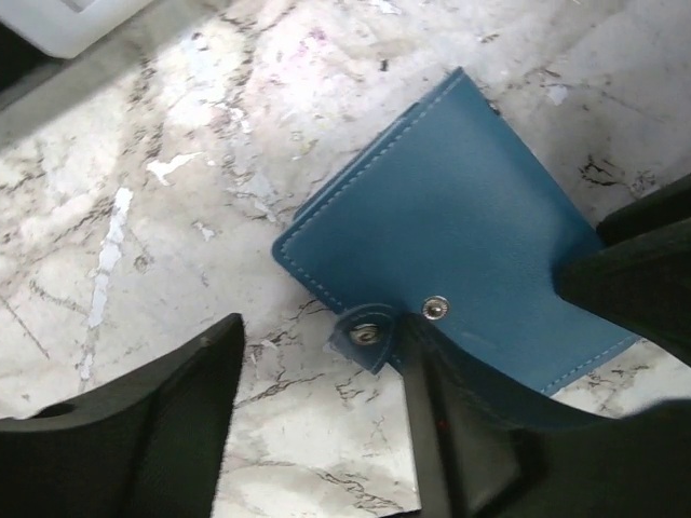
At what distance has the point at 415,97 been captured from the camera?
148 mm

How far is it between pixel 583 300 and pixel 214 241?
12.5 centimetres

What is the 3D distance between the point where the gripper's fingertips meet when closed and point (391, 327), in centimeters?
2.3

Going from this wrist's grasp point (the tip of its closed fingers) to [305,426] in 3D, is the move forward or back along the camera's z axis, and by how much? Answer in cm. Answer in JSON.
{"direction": "forward", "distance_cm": 4.9}

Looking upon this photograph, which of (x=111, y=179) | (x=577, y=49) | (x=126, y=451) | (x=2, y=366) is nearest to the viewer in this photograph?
(x=126, y=451)

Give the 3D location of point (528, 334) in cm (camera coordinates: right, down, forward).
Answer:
(6.0, 2.5, 15.2)

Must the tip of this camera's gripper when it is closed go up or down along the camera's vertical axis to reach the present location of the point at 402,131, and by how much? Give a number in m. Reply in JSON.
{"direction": "up", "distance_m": 0.057}

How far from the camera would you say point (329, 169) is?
0.159 m

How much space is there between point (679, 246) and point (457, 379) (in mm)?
61

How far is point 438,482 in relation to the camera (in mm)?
95

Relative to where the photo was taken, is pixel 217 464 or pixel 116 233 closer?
pixel 217 464

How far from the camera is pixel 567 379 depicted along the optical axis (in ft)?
0.515

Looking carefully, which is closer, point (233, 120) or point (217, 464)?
point (217, 464)

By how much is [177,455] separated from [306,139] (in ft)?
0.344

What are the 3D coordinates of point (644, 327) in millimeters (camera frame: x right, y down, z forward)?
(80, 18, 124)

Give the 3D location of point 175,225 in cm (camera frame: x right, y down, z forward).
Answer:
(-6.2, -1.2, 17.2)

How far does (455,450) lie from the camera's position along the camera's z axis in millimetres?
82

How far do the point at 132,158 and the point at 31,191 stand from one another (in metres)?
0.044

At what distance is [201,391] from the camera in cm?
10.1

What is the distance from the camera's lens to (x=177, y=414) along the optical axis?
3.43 inches

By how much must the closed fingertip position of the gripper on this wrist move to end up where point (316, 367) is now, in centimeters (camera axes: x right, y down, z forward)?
(-0.4, 2.3, 3.8)

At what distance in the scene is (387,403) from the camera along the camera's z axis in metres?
0.189

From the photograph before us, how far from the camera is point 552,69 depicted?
0.141 m

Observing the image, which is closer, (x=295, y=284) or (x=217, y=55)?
(x=217, y=55)

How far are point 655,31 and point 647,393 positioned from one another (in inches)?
4.98

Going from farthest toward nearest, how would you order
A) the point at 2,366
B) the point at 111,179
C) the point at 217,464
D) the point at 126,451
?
the point at 2,366 > the point at 111,179 > the point at 217,464 > the point at 126,451

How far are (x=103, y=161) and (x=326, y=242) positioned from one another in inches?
3.48
